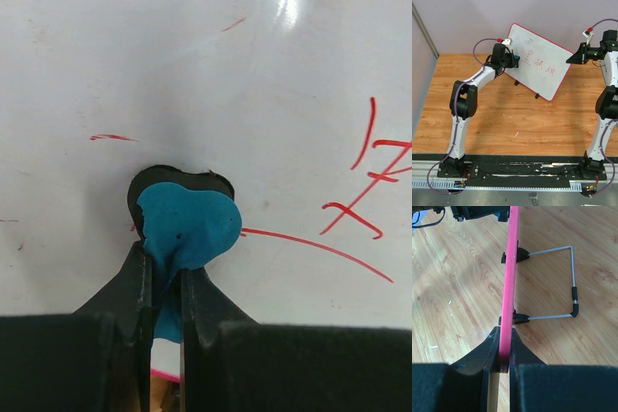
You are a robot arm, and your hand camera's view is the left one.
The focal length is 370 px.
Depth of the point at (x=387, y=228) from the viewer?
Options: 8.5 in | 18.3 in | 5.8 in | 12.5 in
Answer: 5.8 in
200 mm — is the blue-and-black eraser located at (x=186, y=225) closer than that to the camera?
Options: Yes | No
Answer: Yes
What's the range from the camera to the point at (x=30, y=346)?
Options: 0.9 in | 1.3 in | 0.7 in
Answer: 1.3 in
